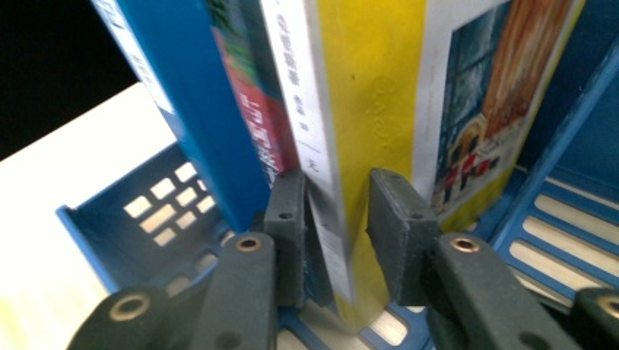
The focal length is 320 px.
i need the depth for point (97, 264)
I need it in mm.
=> 129 millimeters
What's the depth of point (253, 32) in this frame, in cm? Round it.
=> 7 centimeters
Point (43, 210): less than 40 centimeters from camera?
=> yes
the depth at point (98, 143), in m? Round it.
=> 0.34 meters
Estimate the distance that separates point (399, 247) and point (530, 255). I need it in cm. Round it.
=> 18 centimeters
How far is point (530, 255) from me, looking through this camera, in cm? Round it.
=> 20 centimeters
